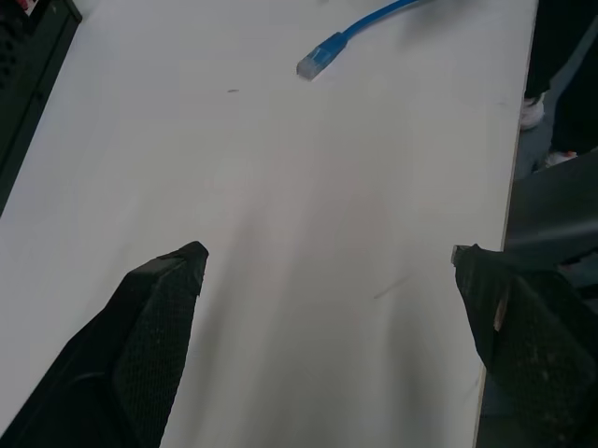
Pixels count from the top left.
Input: Need the farther of the surface at [297, 46] and the surface at [457, 111] from the camera. Format: JSON
Output: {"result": "surface at [297, 46]"}
Input: Estimate the distance from the camera to the surface at [176, 221]. Measure in cm. Format: JSON
Output: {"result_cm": 19.0}
Input: Along the viewing direction, how far away is the surface at [274, 306] (cm)? Format: JSON
Output: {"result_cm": 16.6}
